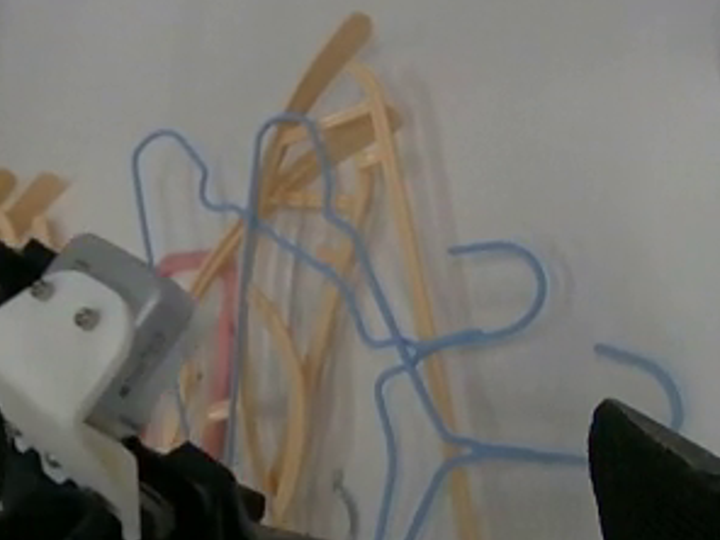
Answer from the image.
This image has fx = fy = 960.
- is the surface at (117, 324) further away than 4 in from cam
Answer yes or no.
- yes
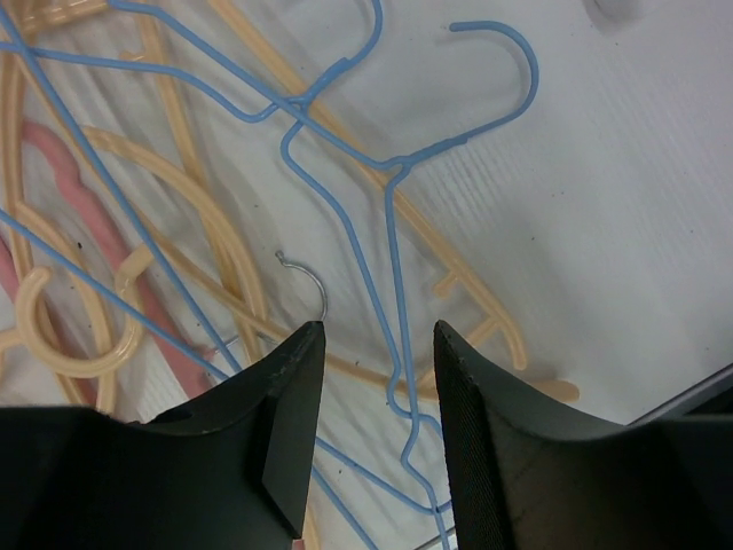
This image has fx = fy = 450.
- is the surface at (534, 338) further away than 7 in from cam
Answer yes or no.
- yes
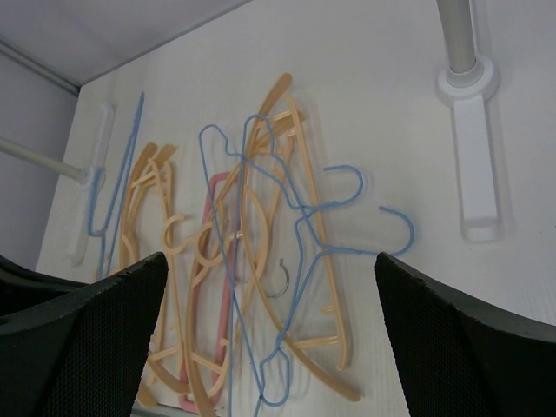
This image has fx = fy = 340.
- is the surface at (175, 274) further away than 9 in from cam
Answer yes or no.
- yes
